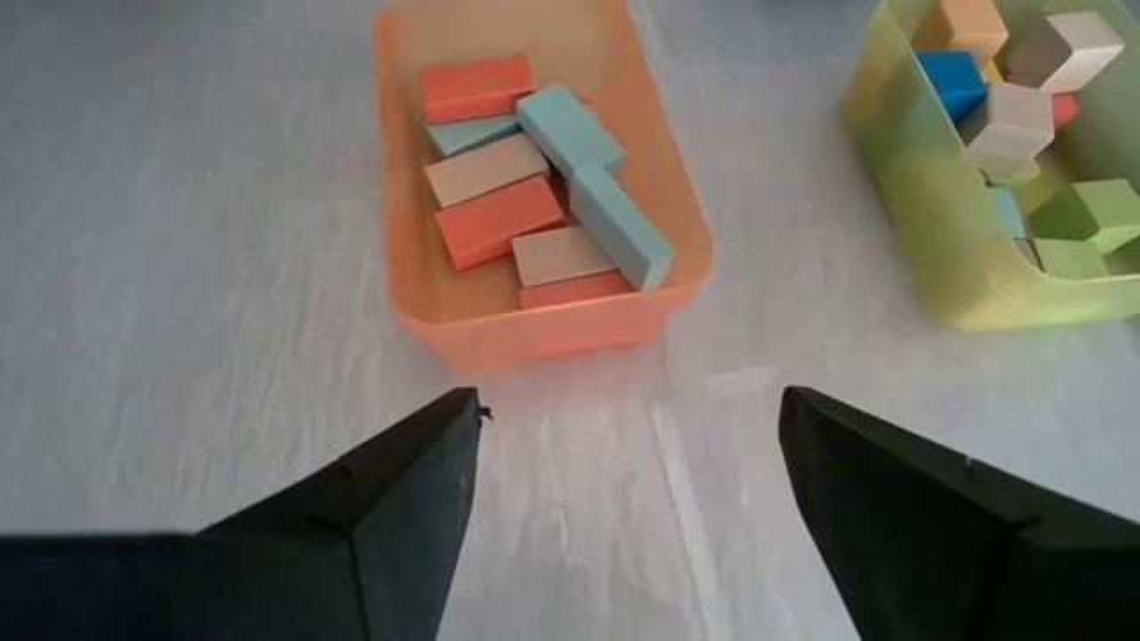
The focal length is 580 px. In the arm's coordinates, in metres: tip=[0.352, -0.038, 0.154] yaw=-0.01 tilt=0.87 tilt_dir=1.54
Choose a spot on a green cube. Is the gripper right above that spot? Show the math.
Green cube: pixel (1091, 212)
Spot straight below the gripper: (585, 543)
Offset right in the image ~ 0.254 m
Offset up in the image ~ 0.151 m
Image right, in the arm's axes = (cos(yaw), sin(yaw)) = (cos(-0.01), sin(-0.01)) = (1.000, -0.010)
Image up, in the arm's axes = (-sin(yaw), cos(yaw)) = (0.010, 1.000)
Move = offset right * image right + offset up * image up = 0.254 * (1.000, -0.010) + 0.151 * (0.010, 1.000) = (0.256, 0.148) m
Target = tip + move = (0.352, -0.038) + (0.256, 0.148) = (0.608, 0.110) m
Distance to move = sqrt(0.256**2 + 0.148**2) = 0.296 m
Lined up (within 0.02 m)? 0.296 >= 0.02, so no
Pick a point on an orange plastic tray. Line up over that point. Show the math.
Orange plastic tray: pixel (576, 36)
Spot straight below the gripper: (585, 543)
Offset right in the image ~ -0.003 m
Offset up in the image ~ 0.249 m
Image right, in the arm's axes = (cos(yaw), sin(yaw)) = (cos(-0.01), sin(-0.01)) = (1.000, -0.010)
Image up, in the arm's axes = (-sin(yaw), cos(yaw)) = (0.010, 1.000)
Move = offset right * image right + offset up * image up = -0.003 * (1.000, -0.010) + 0.249 * (0.010, 1.000) = (-0.001, 0.249) m
Target = tip + move = (0.352, -0.038) + (-0.001, 0.249) = (0.351, 0.211) m
Distance to move = sqrt((-0.001)**2 + 0.249**2) = 0.249 m
Already lined up (within 0.02 m)? 0.249 >= 0.02, so no
